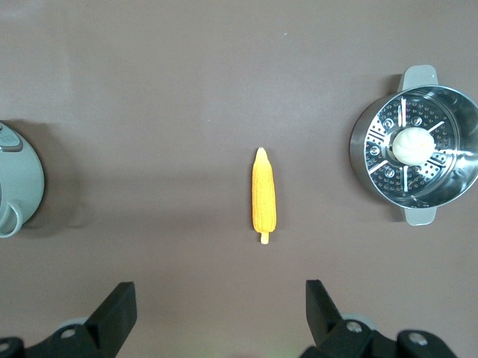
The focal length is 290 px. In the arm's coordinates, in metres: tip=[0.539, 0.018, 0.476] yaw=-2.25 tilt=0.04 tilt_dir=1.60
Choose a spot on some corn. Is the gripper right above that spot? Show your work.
Corn: at (262, 201)
Spot straight below the gripper: (240, 176)
Error right in the picture ≈ 0.046 m
Error up in the picture ≈ -0.049 m
Picture right, in the arm's axes = (cos(yaw), sin(yaw)) = (cos(-2.25), sin(-2.25)) = (-0.628, -0.778)
Picture up, in the arm's axes = (-sin(yaw), cos(yaw)) = (0.778, -0.628)
Move = error right × picture right + error up × picture up = 0.046 × (-0.628, -0.778) + (-0.049) × (0.778, -0.628) = (-0.067, -0.005) m
Target = tip + move = (0.539, 0.018) + (-0.067, -0.005) = (0.472, 0.013) m
Length of the move = √((-0.067)² + (-0.005)²) = 0.067 m
Lined up (within 0.02 m)? 0.067 ≥ 0.02, so no
